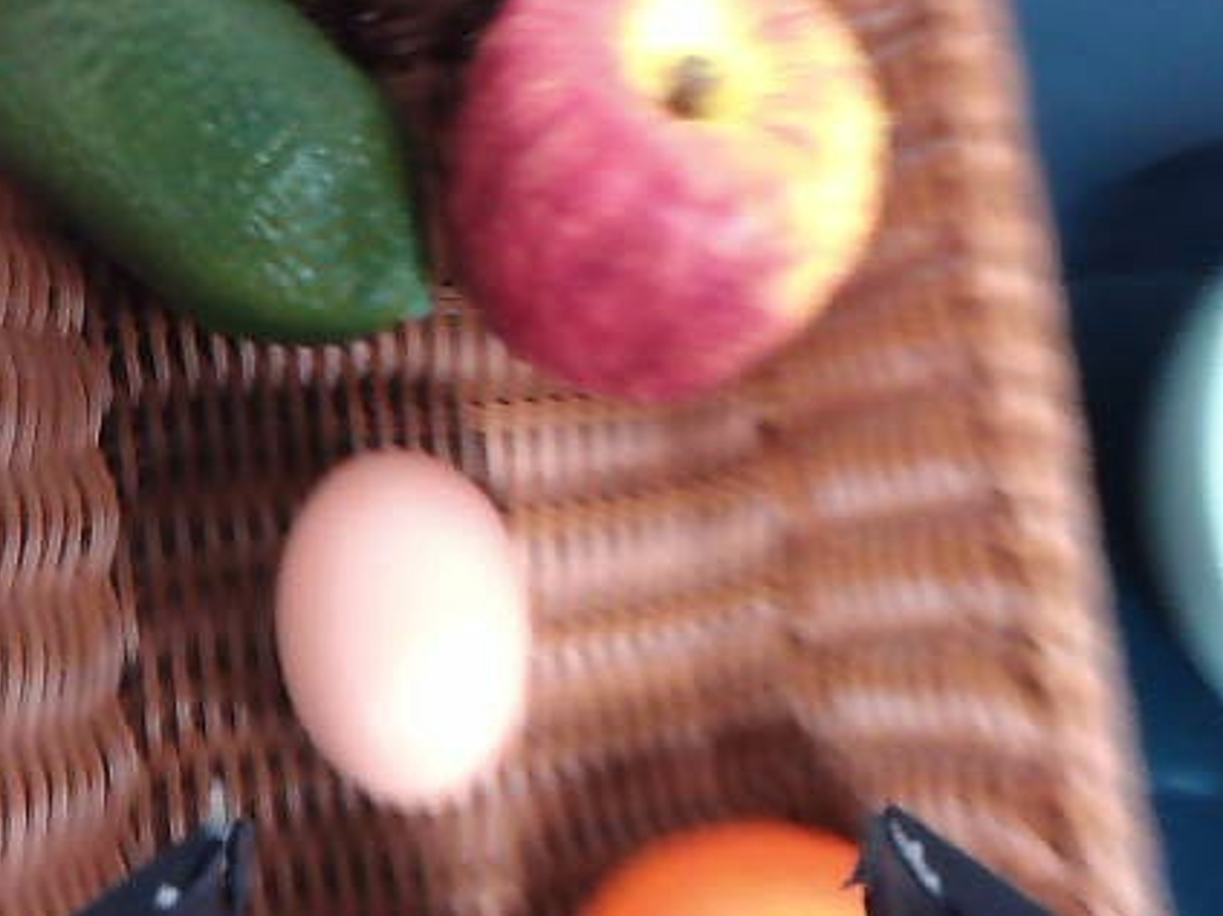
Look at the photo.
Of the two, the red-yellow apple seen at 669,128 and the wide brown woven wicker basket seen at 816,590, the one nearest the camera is the red-yellow apple.
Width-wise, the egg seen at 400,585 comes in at 4.2 centimeters.
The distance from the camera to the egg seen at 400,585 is 21.2 centimeters.
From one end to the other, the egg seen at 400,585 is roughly 5.9 centimeters.
